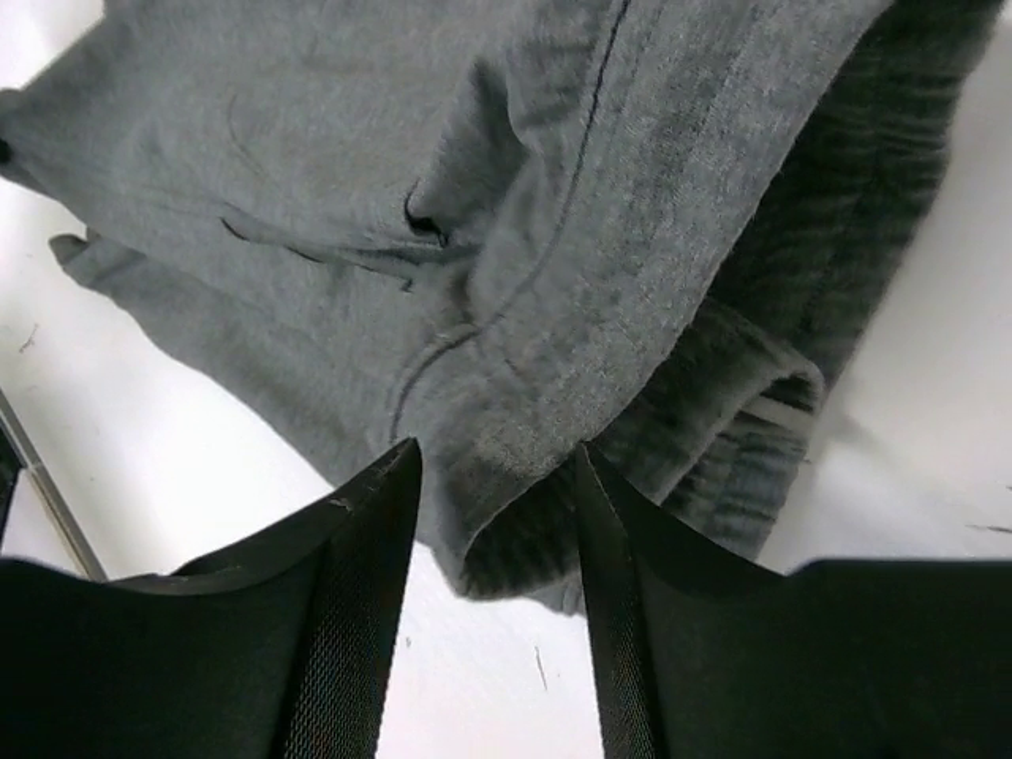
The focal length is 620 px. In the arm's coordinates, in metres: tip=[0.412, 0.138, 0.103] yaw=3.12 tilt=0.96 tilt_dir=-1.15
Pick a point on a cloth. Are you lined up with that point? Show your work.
Cloth: pixel (503, 233)
Where the gripper would land, going straight down: (495, 454)
Gap right in the image ≈ -0.029 m
Gap up in the image ≈ 0.063 m
Image right, in the arm's axes = (cos(yaw), sin(yaw)) = (cos(3.12), sin(3.12)) = (-1.000, 0.022)
Image up, in the arm's axes = (-sin(yaw), cos(yaw)) = (-0.022, -1.000)
Move = gap right × image right + gap up × image up = -0.029 × (-1.000, 0.022) + 0.063 × (-0.022, -1.000) = (0.028, -0.064) m
Target = tip + move = (0.412, 0.138) + (0.028, -0.064) = (0.440, 0.074) m
Distance to move = √(0.028² + (-0.064)²) = 0.070 m
Lined up (within 0.02 m)? 0.070 ≥ 0.02, so no
